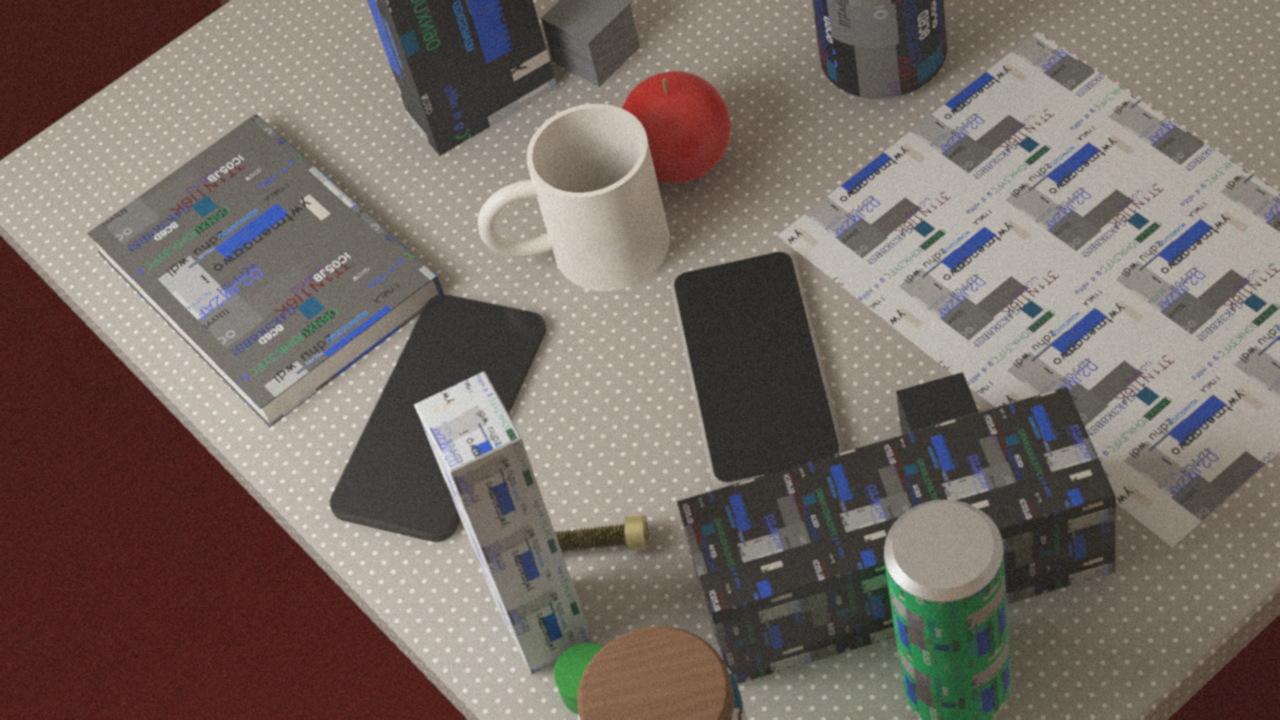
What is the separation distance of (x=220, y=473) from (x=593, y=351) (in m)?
0.950

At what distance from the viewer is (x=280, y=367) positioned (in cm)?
133.0

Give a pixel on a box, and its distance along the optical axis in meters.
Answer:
[505,519], 1.104 meters

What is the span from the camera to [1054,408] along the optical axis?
1169 mm

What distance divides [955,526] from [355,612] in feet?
3.610

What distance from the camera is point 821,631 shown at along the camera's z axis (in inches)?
46.00

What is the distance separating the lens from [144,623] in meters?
2.114

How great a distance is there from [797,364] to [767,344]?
0.072ft

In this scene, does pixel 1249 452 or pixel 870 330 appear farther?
pixel 870 330

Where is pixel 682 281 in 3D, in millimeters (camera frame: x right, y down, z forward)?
(24, -44, 1335)

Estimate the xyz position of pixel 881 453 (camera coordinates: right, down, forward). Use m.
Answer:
(0.119, 0.046, 1.169)

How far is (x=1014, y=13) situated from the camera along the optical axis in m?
1.426

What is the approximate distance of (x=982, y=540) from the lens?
106.1cm

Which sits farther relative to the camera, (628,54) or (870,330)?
(628,54)

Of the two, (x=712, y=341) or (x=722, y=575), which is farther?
(x=712, y=341)

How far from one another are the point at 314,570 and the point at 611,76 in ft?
2.654

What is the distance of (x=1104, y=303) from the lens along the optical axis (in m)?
1.291

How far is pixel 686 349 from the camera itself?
4.288ft

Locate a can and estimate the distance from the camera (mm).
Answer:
(950, 611), 1058 mm
